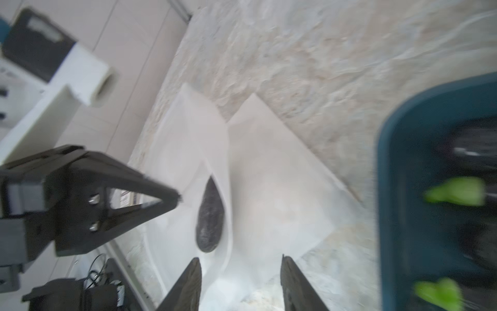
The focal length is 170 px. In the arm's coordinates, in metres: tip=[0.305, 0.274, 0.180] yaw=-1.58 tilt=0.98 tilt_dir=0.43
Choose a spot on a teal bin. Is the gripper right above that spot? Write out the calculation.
Teal bin: at (420, 249)
Spot straight below the gripper: (310, 252)
Gap right in the image ≈ 0.105 m
Gap up in the image ≈ 0.006 m
Image right, in the arm's axes = (cos(yaw), sin(yaw)) = (cos(-1.58), sin(-1.58)) = (-0.009, -1.000)
Image up, in the arm's axes = (-sin(yaw), cos(yaw)) = (1.000, -0.009)
Move = gap right × image right + gap up × image up = 0.105 × (-0.009, -1.000) + 0.006 × (1.000, -0.009) = (0.005, -0.105) m
Target = tip + move = (0.305, 0.274) + (0.005, -0.105) = (0.310, 0.169) m
Length of the move = √(0.005² + (-0.105)²) = 0.105 m
Lined up (within 0.02 m)? 0.105 ≥ 0.02, so no
